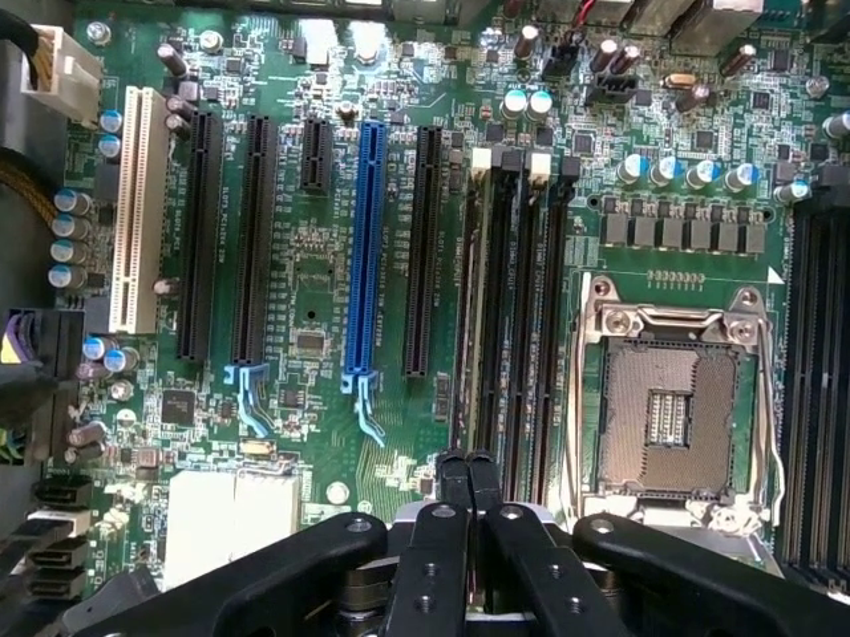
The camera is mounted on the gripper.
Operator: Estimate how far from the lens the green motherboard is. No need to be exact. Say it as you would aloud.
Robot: Twenty centimetres.
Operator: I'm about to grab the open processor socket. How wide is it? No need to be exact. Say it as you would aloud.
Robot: Eight centimetres.
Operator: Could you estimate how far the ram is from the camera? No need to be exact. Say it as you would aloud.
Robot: Nineteen centimetres.
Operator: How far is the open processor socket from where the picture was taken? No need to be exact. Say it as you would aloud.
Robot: Nineteen centimetres.
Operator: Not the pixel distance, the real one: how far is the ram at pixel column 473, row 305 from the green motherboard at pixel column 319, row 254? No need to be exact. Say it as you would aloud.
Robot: Six centimetres.
